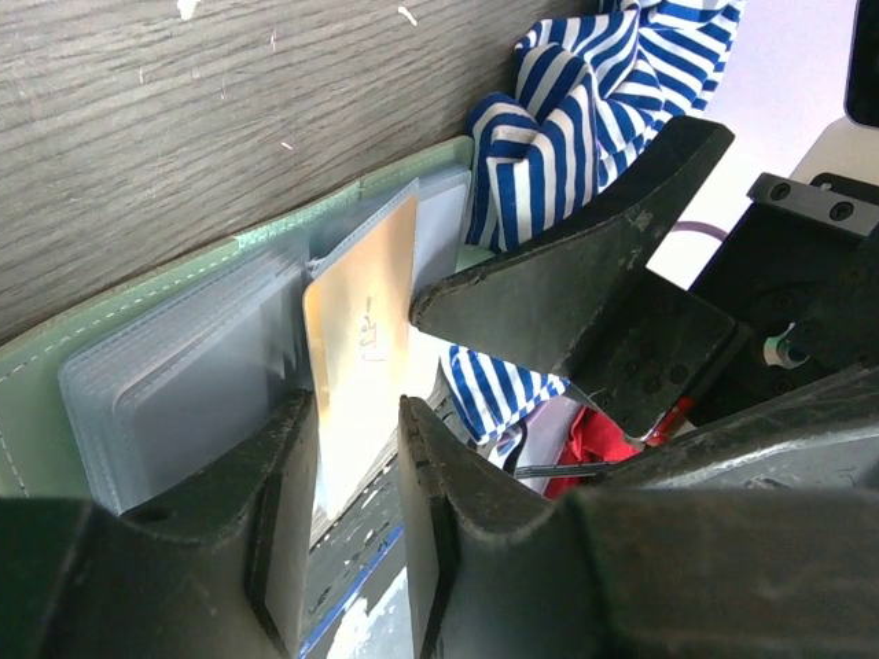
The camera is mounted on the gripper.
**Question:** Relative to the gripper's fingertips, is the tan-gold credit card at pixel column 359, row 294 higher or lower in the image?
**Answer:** higher

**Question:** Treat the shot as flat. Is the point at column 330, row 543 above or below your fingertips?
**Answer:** below

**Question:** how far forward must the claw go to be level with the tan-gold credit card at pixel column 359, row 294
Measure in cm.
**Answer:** around 2.5 cm

